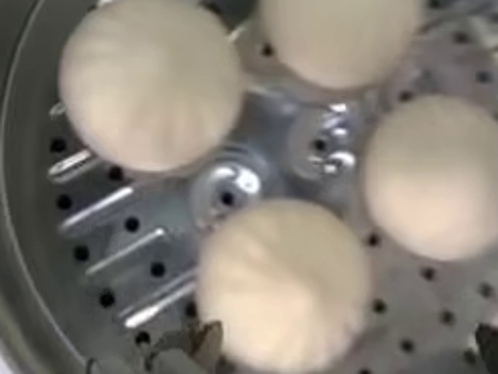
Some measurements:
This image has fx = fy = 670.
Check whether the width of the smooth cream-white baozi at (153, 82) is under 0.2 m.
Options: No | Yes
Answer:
Yes
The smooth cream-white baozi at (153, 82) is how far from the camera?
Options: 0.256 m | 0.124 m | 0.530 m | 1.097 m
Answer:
0.256 m
